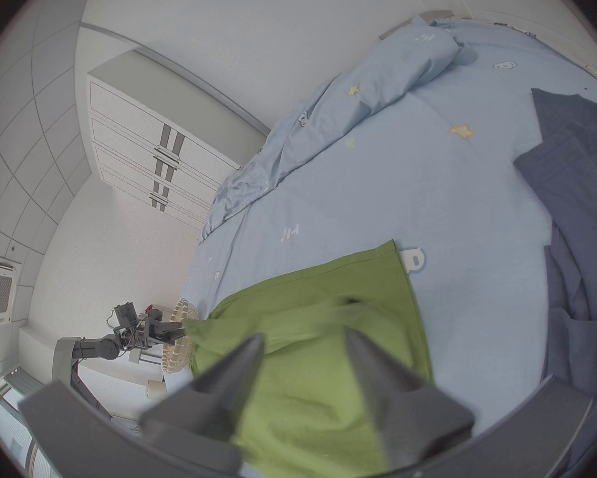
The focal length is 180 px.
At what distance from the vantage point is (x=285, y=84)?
3.543 feet

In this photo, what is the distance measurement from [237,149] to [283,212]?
112.5 centimetres

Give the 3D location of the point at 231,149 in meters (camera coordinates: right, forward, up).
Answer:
(-0.504, 1.218, 0.676)

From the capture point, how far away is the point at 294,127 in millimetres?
491

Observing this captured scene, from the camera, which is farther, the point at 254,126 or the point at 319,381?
the point at 254,126

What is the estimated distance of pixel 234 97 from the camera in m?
1.199

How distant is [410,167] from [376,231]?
0.104m

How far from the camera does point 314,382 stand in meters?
0.169

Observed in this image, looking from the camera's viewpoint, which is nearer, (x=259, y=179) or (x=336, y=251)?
(x=336, y=251)

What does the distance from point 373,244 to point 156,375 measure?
4108 millimetres

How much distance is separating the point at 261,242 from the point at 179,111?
51.34 inches

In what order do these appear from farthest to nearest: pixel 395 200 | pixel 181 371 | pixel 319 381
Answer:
pixel 181 371 > pixel 395 200 > pixel 319 381

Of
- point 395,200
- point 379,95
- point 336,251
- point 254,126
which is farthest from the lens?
point 254,126

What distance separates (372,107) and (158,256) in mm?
3089

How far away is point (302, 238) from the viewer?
1.058 feet

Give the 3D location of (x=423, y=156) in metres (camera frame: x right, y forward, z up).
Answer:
(0.171, 0.200, 0.114)

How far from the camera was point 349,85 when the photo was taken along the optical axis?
345mm

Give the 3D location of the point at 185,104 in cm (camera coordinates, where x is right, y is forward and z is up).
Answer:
(-84.3, 99.9, 99.9)

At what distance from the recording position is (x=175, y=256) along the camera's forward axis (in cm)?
240.0

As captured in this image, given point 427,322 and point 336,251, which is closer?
point 427,322

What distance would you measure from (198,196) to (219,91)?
100.0 cm

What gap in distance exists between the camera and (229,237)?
679 millimetres

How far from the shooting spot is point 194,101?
1.054 meters
